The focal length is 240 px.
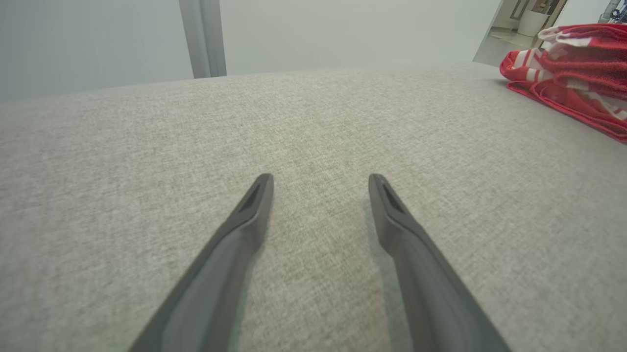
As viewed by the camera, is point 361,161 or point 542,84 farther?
point 542,84

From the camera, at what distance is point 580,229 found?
0.113 meters

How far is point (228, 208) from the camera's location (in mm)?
95

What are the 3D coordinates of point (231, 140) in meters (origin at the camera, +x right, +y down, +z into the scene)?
(-0.044, -0.016, 0.128)

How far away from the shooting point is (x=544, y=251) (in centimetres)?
10.0

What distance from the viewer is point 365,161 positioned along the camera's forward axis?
128mm

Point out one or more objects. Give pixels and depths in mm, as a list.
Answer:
- red garment (572, 74): 225 mm

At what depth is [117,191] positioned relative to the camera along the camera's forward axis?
0.308ft

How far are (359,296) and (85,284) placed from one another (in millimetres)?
83

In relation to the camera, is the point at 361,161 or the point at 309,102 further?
the point at 309,102

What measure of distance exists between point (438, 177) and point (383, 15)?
0.628 meters

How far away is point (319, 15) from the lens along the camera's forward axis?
1.704ft

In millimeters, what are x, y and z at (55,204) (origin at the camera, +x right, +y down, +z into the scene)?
(-98, 13, 86)

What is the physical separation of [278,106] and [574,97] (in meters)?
0.301

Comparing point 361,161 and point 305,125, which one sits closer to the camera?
point 361,161

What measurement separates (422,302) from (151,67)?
0.523 metres

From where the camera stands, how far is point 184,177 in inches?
4.08

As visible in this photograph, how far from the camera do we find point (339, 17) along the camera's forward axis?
0.545m
